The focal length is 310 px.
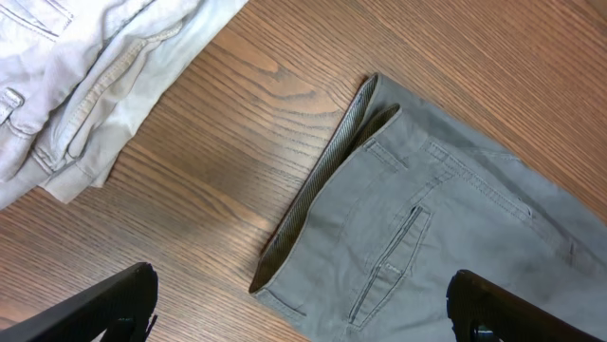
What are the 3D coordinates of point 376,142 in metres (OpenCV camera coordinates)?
(0.066, -0.028, 0.286)

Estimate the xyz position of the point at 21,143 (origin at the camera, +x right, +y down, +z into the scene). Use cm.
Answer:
(-19.0, -1.9, 20.4)

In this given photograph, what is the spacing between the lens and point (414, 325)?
1.082 feet

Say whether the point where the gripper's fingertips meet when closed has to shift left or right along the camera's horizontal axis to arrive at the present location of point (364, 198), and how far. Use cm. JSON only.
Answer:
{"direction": "right", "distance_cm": 5.9}

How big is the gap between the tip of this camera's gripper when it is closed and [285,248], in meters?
0.200

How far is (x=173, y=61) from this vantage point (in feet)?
0.799

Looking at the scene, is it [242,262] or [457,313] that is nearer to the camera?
[457,313]

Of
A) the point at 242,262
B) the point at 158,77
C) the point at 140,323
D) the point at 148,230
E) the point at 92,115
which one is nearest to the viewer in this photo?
the point at 140,323

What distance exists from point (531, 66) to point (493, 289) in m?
0.351

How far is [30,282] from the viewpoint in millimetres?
248

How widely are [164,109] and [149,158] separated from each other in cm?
4.2

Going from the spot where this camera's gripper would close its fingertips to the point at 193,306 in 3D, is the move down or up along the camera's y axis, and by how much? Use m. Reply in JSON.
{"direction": "down", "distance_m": 0.089}

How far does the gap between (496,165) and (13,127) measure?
41.9cm

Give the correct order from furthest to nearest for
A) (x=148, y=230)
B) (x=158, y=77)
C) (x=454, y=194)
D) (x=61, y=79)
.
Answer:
(x=454, y=194) > (x=148, y=230) > (x=158, y=77) > (x=61, y=79)

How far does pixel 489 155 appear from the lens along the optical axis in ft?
1.071

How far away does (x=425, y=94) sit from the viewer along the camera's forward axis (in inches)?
12.04

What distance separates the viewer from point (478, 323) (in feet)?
0.265

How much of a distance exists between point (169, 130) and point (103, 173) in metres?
0.060

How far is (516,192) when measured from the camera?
1.118ft

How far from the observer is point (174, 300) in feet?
0.903

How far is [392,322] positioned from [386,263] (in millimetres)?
67

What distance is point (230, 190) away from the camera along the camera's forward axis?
0.275m

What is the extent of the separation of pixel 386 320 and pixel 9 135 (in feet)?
1.162

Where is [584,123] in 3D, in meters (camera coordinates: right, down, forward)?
(0.324, -0.057, 0.353)

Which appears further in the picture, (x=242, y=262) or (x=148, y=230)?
(x=242, y=262)

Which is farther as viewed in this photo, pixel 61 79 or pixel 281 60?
pixel 281 60

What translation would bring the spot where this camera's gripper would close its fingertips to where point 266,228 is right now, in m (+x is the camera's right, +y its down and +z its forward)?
(-0.034, 0.019, 0.191)
